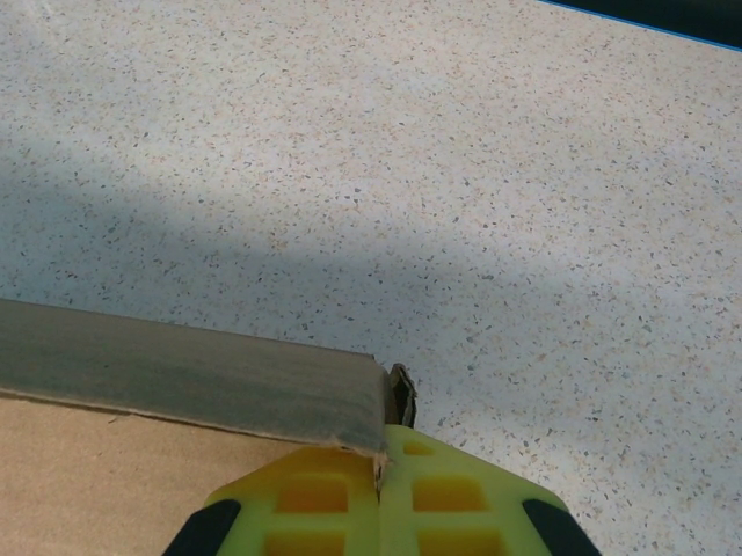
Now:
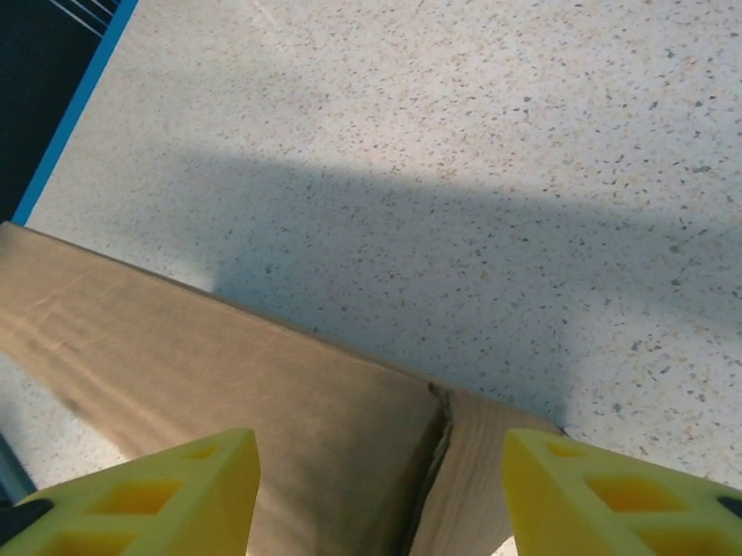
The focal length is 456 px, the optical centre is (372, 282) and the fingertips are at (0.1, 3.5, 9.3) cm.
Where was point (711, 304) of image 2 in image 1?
[494, 387]
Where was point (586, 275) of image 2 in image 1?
[402, 356]
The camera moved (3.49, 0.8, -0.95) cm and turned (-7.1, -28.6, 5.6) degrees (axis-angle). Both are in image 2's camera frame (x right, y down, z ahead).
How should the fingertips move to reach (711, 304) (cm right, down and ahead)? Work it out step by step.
Match in image 1: (494, 387)
Lens distortion: small
Without the rotation = (494, 387) rotated by (7.1, 28.6, -5.6) degrees = (810, 323)
Parallax in x = 810 - 711 = 99 px
Pixels from centre = 810 - 372 = 438 px
Depth = (focal length × move right - pixels from centre × move ahead) / parallax = (456 × 3.49 - 438 × (-0.95)) / 99 = (1591.44 - (-416.1)) / 99 = 2007.54 / 99 = 20.3 cm
Right of the camera ≈ 15.3 cm
Down from the camera ≈ 1.0 cm
Offset = (right, down, depth) - fingertips = (15.3, 1.0, 20.3) - (0.1, 3.5, 9.3) = (15.2, -2.5, 11.0) cm
Would the fingertips close on that exact spot? no
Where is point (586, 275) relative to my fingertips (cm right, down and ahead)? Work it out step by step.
Match in image 1: (402, 356)
Lens distortion: small
Without the rotation = (402, 356) rotated by (7.1, 28.6, -5.6) degrees = (665, 289)
Parallax in x = 665 - 586 = 79 px
Pixels from centre = 665 - 372 = 293 px
Depth = (focal length × move right - pixels from centre × move ahead) / parallax = (456 × 3.49 - 293 × (-0.95)) / 79 = (1591.44 - (-278.35)) / 79 = 1869.79 / 79 = 23.7 cm
Right of the camera = (x - centre x) × depth / focal length = (586 - 372) × 23.7 / 456 = 11.1 cm
Down from the camera = (y - centre y) × depth / focal length = (275 - 282) × 23.7 / 456 = -0.4 cm
Offset = (right, down, depth) - fingertips = (11.1, -0.4, 23.7) - (0.1, 3.5, 9.3) = (11.0, -3.9, 14.4) cm
Would the fingertips close on that exact spot? no
